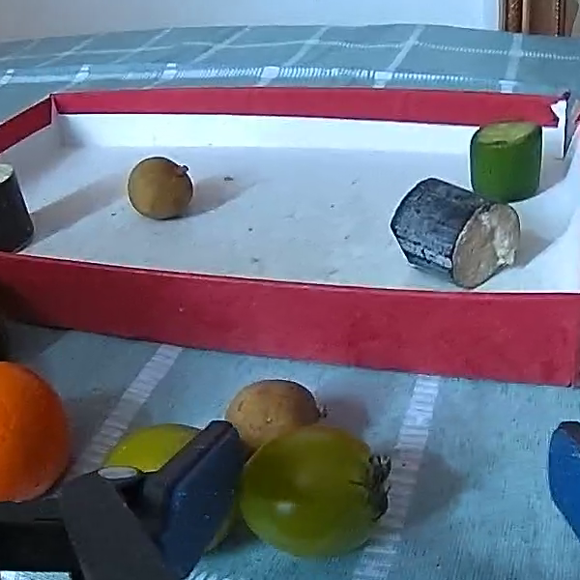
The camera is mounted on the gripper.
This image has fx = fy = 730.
> Would a coin placed midway between the small brown fruit at 158,184 and the green tomato at 313,489 be on the right of the green tomato at 313,489 in the photo?
No
> For the longest reach from an image edge to the small brown fruit at 158,184, should the arm enter from the left or right edge?
Right
> In a depth map where nearer surfaces are rendered brighter, which of the small brown fruit at 158,184 or the green tomato at 313,489 would appear darker?
The small brown fruit
> If they were matching objects, which would take up more pixels in this wrist-camera shot, the green tomato at 313,489 or the small brown fruit at 158,184?
The green tomato
